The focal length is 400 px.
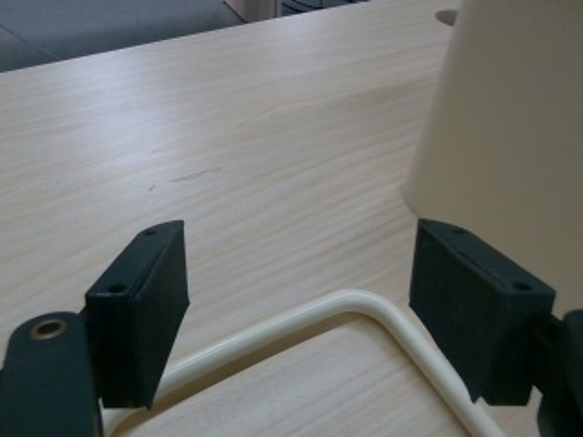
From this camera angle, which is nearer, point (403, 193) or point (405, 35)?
point (403, 193)

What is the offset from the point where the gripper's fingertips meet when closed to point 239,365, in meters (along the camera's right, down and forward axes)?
(-0.028, 0.063, 0.075)

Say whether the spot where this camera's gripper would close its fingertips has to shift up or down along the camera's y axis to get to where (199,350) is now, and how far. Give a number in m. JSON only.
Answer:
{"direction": "down", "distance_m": 0.057}

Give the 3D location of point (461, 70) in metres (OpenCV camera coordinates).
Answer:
(0.081, -0.071, 0.192)

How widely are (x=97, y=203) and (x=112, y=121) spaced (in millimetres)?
90

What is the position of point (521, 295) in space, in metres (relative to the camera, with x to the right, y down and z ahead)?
(0.040, 0.014, 0.071)

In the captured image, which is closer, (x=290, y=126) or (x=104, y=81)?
(x=290, y=126)

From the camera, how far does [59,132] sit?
29.2cm

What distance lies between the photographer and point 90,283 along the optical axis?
21.0 centimetres

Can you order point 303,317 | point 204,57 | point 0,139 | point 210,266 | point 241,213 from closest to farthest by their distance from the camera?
point 303,317 → point 210,266 → point 241,213 → point 0,139 → point 204,57

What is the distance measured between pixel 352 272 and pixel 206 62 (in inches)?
10.10

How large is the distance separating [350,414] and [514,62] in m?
0.166

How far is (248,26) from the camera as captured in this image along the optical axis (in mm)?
426

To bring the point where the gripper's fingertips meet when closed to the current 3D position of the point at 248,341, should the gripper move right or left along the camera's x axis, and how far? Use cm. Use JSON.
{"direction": "left", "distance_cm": 2.4}

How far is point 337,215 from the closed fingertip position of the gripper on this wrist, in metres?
0.144

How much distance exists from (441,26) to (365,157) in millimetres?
261

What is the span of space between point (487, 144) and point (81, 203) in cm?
23.7

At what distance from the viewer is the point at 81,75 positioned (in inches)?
13.58

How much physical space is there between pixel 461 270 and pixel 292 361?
5.02 inches

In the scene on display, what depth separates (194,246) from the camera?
0.232m

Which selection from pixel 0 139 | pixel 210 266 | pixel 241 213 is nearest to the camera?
pixel 210 266

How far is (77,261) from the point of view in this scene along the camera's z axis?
8.61 inches

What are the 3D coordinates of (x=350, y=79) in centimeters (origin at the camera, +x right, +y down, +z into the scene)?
(5.4, -12.8, 36.6)

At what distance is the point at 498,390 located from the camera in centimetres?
7.7

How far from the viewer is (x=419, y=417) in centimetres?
18.0

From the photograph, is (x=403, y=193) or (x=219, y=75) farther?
(x=219, y=75)

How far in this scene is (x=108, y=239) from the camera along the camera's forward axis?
0.756ft
